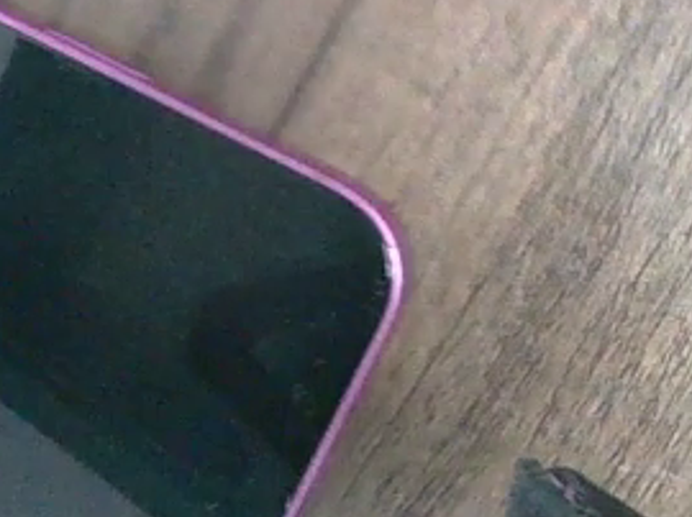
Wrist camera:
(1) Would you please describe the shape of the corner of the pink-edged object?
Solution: The corner is smoothly rounded.
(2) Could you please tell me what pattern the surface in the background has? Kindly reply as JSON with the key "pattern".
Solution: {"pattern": "wood grain"}
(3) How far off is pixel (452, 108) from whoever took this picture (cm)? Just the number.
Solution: 12.5
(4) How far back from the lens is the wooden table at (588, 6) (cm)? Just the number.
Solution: 11.9
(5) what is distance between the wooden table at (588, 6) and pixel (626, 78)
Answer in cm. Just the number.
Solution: 0.9
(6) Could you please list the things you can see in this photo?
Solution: I can see a dark, flat device with a pinkish-purple edge, a brown wooden surface, and part of a dark object at the bottom right.
